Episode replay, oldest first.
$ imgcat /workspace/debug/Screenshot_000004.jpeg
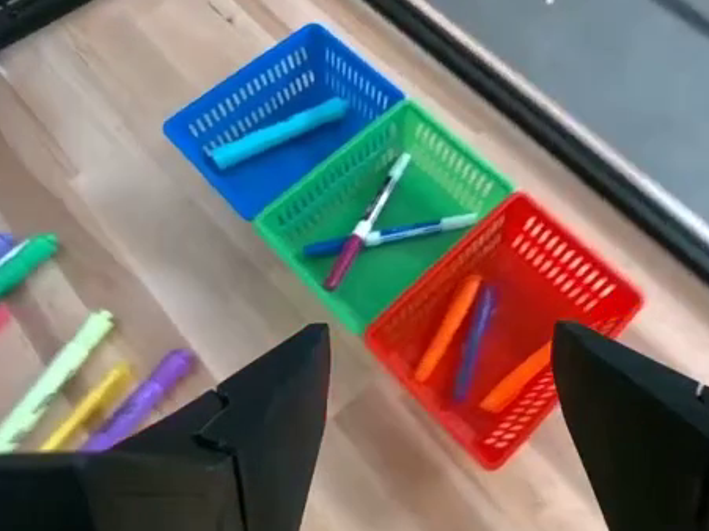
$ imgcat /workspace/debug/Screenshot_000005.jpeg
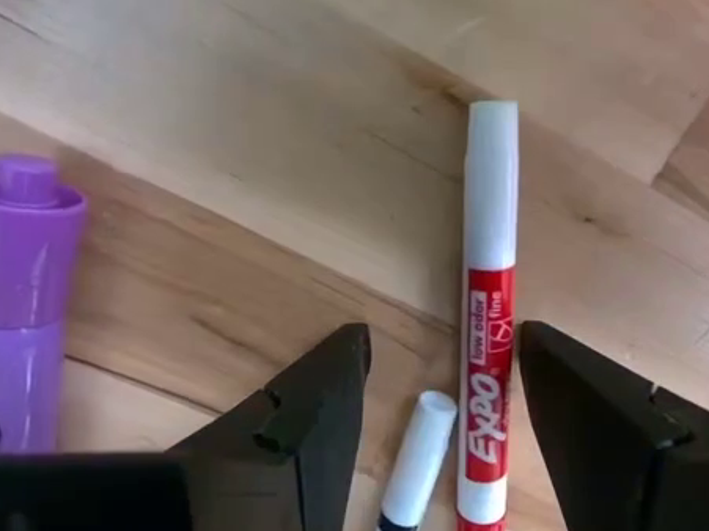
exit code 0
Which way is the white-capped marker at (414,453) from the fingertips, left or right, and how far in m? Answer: left 0.008
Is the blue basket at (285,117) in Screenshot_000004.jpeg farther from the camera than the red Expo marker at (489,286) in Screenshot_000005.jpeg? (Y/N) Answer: Y.
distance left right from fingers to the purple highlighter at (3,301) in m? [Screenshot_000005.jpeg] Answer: left 0.073
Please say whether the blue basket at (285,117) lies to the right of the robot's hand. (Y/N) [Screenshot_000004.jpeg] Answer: N.
